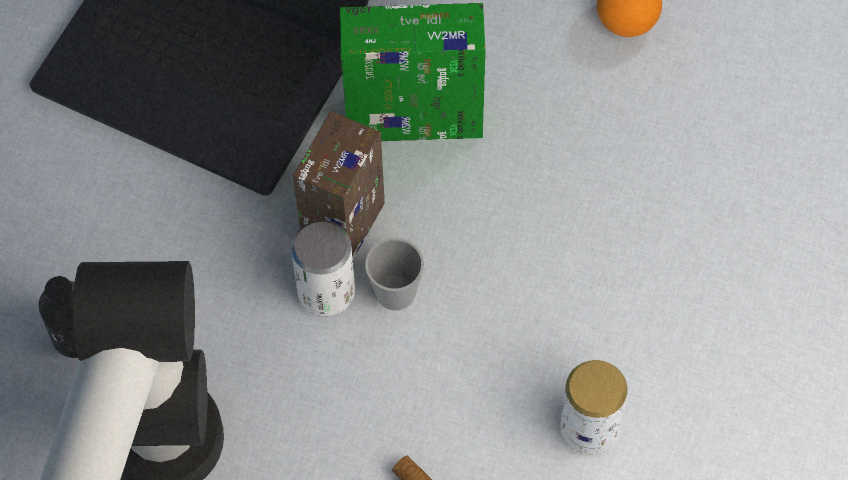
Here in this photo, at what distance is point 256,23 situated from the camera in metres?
2.65

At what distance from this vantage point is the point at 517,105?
2.62 meters

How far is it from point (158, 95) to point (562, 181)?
49.2cm

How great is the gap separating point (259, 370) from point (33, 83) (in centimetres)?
46.3

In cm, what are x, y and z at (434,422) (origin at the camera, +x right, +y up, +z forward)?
(1.2, -20.3, 244.2)

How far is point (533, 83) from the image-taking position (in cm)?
263.0

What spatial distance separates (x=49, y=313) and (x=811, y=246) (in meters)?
0.87

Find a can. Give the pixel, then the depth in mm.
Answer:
[323,268], 2391 mm

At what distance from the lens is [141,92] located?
2615 mm

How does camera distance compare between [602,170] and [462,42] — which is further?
[602,170]

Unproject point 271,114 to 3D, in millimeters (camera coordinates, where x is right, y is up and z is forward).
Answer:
(-181, 149, 2599)

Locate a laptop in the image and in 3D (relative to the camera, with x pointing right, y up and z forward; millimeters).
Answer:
[202, 77], at (-265, 195, 2623)

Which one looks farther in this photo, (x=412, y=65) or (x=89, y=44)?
(x=89, y=44)

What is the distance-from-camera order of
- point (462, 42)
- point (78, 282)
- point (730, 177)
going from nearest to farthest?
point (78, 282)
point (462, 42)
point (730, 177)

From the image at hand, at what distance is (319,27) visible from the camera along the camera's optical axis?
2643 mm

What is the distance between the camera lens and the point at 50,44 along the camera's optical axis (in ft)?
8.72

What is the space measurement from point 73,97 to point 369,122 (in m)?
0.36

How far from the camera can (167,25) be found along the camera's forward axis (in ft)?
8.71

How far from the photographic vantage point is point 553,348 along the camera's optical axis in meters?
2.48
